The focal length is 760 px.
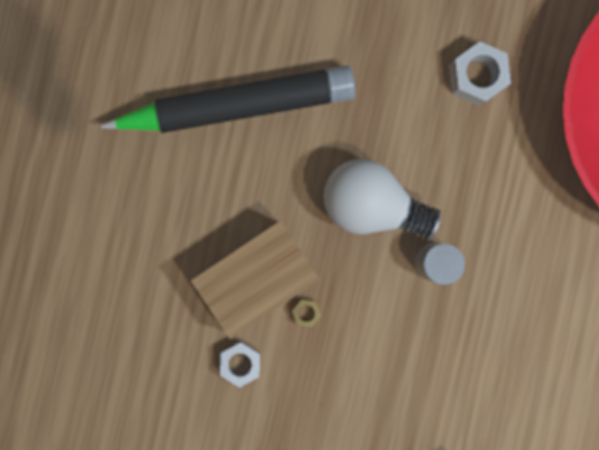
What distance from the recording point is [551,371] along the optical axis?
0.398 m

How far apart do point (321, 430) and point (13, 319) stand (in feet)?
0.551

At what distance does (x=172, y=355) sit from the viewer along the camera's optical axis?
386 millimetres

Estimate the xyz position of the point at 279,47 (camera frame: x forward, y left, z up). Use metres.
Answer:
(0.392, 0.011, 0.091)

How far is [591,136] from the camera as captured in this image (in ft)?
1.286

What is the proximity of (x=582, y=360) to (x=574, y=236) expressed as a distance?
64 mm

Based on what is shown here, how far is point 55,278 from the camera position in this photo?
1.257ft

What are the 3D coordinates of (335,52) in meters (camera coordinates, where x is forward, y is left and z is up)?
(0.394, -0.018, 0.089)

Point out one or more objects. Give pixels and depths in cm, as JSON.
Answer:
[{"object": "block", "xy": [255, 280], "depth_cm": 36.5}, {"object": "bulb", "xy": [376, 202], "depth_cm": 35.8}, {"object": "marker", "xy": [241, 102], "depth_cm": 37.3}, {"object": "nut", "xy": [240, 377], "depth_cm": 37.8}, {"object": "cylinder", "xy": [440, 263], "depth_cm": 37.1}]

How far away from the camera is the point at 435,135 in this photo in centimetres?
39.6

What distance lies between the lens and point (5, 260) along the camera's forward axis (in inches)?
15.03

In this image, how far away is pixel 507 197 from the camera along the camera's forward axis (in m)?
0.398

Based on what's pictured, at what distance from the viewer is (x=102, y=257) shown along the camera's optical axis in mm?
385
